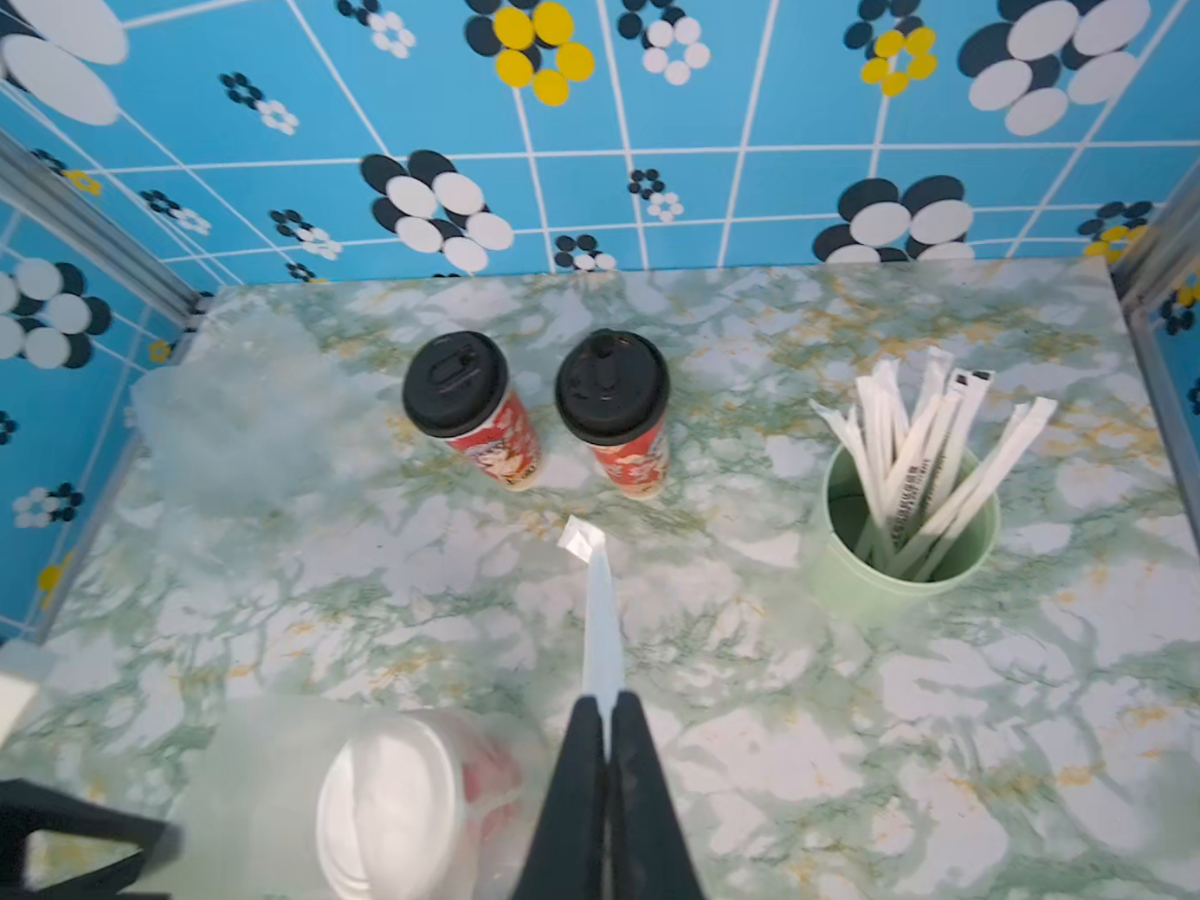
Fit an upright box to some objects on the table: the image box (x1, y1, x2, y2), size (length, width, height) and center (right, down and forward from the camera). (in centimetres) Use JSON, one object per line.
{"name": "red paper coffee cup", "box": [556, 330, 671, 498], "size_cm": [7.6, 7.6, 18.1], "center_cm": [2.3, -0.9, 49.7]}
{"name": "red paper coffee cup", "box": [403, 331, 541, 490], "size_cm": [8.1, 6.5, 18.0], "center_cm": [-10.1, -1.8, 52.4]}

